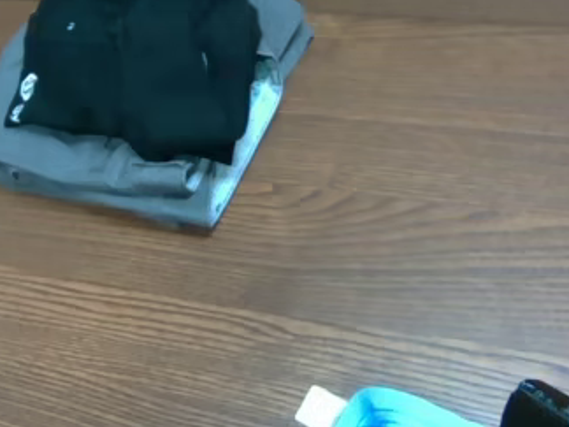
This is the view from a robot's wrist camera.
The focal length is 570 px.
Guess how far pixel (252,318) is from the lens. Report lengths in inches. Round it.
The camera is 17in from pixel (252,318).

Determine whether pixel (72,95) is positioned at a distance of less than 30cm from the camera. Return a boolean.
False

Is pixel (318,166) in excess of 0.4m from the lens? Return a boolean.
True

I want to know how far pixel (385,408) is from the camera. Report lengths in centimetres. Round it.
Somewhere near 34cm.

